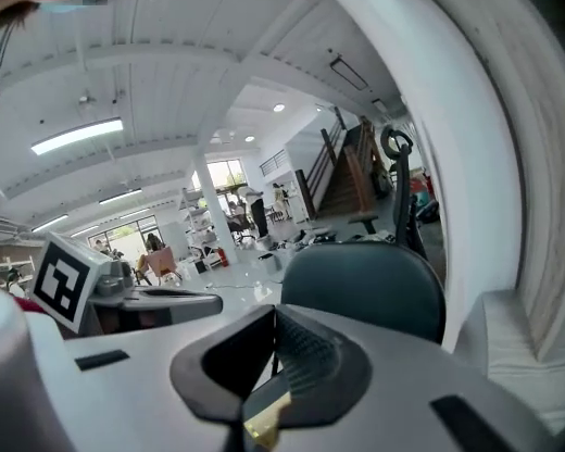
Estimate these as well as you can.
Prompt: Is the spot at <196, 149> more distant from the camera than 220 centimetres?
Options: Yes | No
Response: Yes

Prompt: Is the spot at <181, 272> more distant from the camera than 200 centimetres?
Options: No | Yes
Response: Yes

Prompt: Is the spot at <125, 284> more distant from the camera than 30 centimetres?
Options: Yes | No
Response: No

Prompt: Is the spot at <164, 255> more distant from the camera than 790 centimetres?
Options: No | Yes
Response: No

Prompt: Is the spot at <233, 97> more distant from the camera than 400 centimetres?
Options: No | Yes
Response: No

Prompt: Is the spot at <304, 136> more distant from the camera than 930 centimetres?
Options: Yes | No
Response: No

